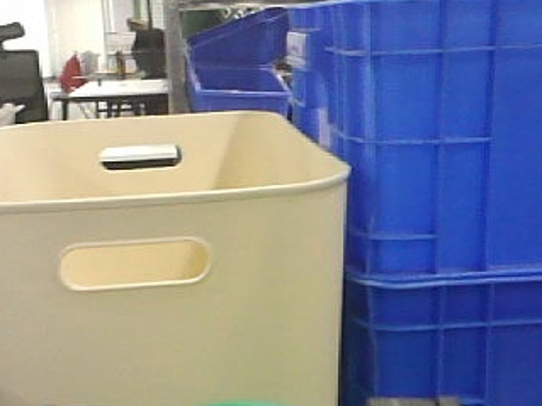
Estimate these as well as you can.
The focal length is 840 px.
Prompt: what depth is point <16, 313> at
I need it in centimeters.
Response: 42.9 cm

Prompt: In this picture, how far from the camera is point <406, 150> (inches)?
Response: 18.8 in

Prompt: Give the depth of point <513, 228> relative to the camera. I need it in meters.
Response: 0.492 m

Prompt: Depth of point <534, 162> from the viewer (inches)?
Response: 19.1 in

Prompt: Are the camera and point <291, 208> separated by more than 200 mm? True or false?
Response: true

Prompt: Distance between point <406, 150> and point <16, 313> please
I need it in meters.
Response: 0.230 m

